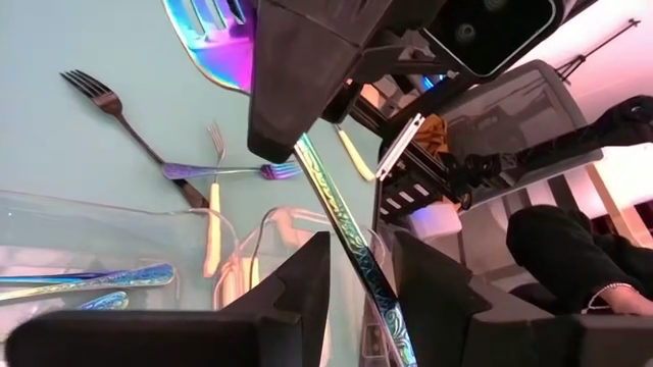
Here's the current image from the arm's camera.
How far must the arm move sideways so the gripper is aligned with the black fork seen at <112, 107>? Roughly 24.9 centimetres left.
Please tell me if, in the camera image, the end effector must shift up or down to be aimed at the black fork seen at <112, 107>. Shift up, then it points at the black fork seen at <112, 107>.
Give the along-axis distance from the fingertip plane to the black fork seen at <112, 107>. 27.0 centimetres along the approach axis.
